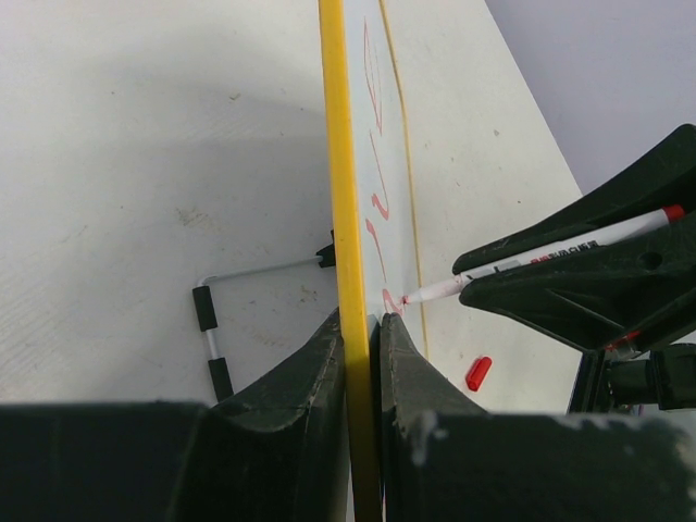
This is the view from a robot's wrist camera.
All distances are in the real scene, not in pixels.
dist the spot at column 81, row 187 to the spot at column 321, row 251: 6.4 inches
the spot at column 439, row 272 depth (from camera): 18.1 inches
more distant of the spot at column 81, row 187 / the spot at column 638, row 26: The spot at column 638, row 26
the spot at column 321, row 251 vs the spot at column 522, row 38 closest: The spot at column 321, row 251
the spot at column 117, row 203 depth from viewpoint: 10.9 inches
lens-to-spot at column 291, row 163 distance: 14.5 inches
